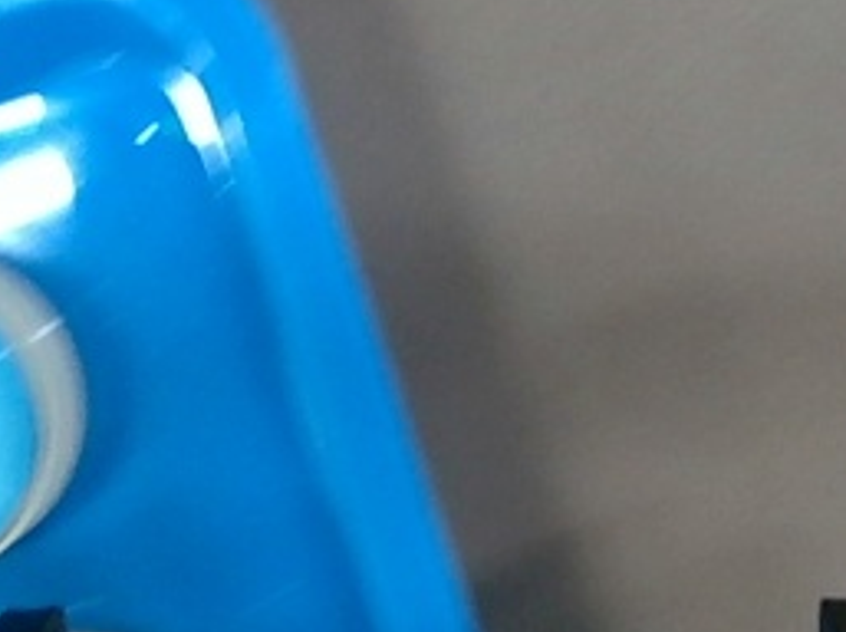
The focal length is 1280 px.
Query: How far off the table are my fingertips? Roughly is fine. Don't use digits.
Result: Eight centimetres.
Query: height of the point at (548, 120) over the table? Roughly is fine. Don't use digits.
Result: Zero centimetres.
